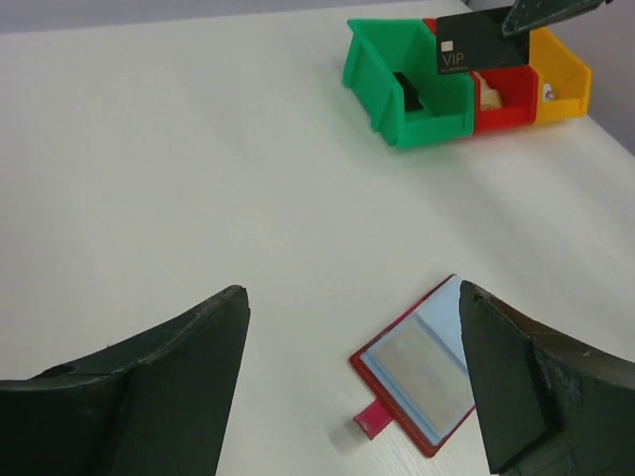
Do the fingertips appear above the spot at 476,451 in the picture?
yes
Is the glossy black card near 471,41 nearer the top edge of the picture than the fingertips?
yes
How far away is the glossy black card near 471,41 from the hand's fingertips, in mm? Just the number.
351
